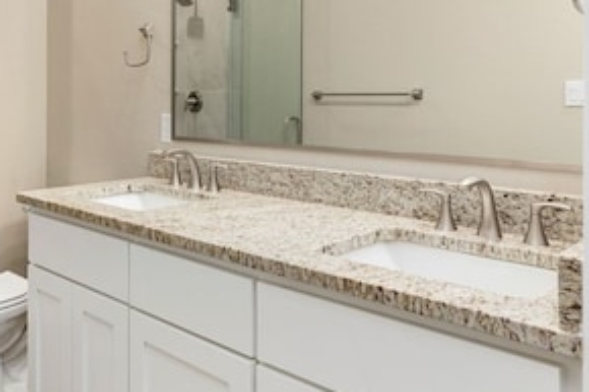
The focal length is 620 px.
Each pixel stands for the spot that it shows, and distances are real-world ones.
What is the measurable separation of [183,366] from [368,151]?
725mm

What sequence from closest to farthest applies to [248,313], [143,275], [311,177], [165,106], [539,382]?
[539,382] → [248,313] → [143,275] → [311,177] → [165,106]

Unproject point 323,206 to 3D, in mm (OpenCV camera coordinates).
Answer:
(79, 22, 1765)

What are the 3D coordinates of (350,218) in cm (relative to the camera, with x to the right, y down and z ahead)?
(14, 5, 160)

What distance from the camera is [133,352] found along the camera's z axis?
154 centimetres

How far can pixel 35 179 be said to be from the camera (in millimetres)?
2807

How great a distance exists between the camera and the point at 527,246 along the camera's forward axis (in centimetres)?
132

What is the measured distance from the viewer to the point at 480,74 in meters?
1.48

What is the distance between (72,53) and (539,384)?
231 centimetres

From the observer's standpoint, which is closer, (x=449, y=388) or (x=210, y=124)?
(x=449, y=388)

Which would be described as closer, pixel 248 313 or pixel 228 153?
pixel 248 313

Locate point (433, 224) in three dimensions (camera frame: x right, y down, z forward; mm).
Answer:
(330, 61, 1533)

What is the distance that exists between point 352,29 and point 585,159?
98 cm

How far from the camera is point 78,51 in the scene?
2564mm

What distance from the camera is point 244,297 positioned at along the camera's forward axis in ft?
4.15

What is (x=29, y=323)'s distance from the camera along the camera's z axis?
1919 mm

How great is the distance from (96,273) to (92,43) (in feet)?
4.10

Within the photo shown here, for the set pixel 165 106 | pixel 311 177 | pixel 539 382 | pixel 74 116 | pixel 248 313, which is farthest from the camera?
pixel 74 116

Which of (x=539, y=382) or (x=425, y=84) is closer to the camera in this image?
(x=539, y=382)

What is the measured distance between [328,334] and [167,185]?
1139 millimetres

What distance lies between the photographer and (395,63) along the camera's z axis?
162 centimetres

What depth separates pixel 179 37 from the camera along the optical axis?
2133 millimetres

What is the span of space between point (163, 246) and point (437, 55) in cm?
82
